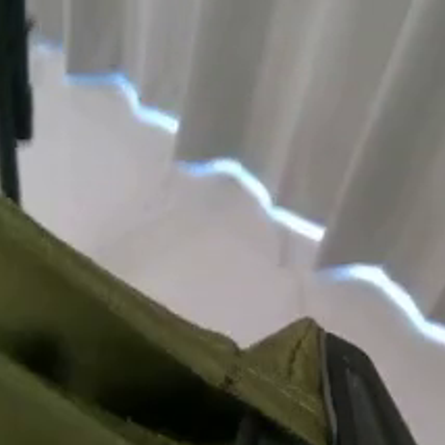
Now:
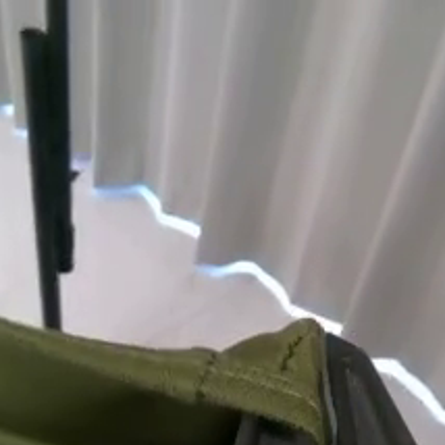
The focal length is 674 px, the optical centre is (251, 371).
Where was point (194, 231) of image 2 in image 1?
[172, 126]
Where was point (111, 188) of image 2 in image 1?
[85, 75]
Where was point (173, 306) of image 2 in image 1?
[149, 205]
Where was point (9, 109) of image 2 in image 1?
out of view
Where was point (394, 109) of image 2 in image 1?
out of view
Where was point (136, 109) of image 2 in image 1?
out of view
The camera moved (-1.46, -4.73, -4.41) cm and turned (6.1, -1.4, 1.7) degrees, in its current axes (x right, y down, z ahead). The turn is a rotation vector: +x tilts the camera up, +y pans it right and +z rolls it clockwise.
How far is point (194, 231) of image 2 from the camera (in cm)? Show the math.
Same point in image 1: (172, 126)
Lens distortion: small
Corrected for the turn = (172, 126) rotated by (-6.1, 1.4, -1.7) degrees = (185, 207)
Disparity in y = 207 - 231 = -24 px
Pixels from centre = 207 - 371 = -164 px
Depth = (focal length · move down - pixels from centre · move ahead) / disparity = (674 · (-4.73) - (-164) · (-4.41)) / (-24) = (-3188.02 - 723.24) / (-24) = -3911.26 / (-24) = 163.0 cm
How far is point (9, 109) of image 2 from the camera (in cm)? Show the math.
Same point in image 1: out of view, so can't triangulate
Depth by eye ≈ 187.3 cm
